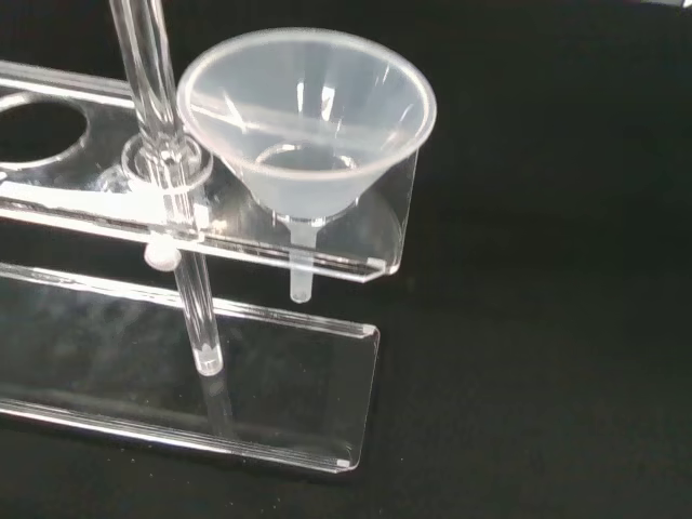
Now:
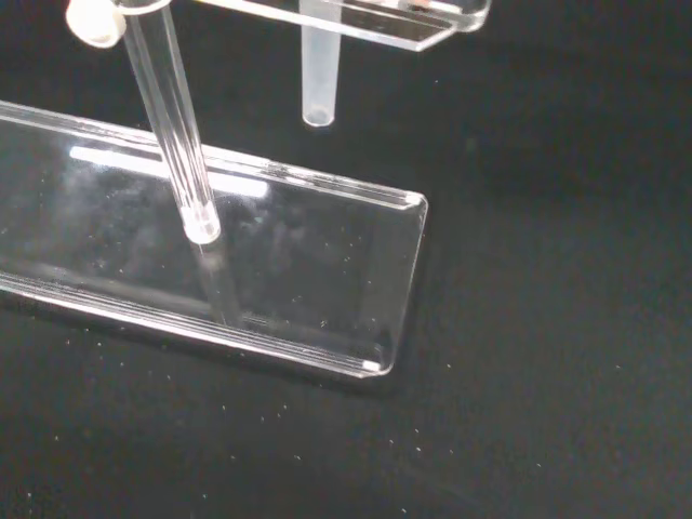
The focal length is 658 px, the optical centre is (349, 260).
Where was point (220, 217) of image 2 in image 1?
[222, 354]
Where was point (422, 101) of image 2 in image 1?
hidden
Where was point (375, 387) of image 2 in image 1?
[347, 480]
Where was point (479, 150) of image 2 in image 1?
[416, 288]
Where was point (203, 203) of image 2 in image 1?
[212, 347]
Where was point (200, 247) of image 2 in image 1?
[208, 377]
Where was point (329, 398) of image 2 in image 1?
[312, 491]
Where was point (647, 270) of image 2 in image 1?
[544, 376]
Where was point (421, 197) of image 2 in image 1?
[374, 328]
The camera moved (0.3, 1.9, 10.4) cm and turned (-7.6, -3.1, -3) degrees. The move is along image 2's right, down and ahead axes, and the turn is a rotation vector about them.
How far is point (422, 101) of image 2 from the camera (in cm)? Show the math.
Same point in image 1: hidden, so can't triangulate
Depth: about 36.4 cm
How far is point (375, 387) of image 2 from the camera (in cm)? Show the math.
Same point in image 1: (347, 480)
Lens distortion: small
Corrected for the turn = (347, 480) rotated by (7.6, 3.1, 3) degrees = (373, 387)
Parallax in x = 373 - 375 = -2 px, too small to triangulate
Depth: about 27.8 cm
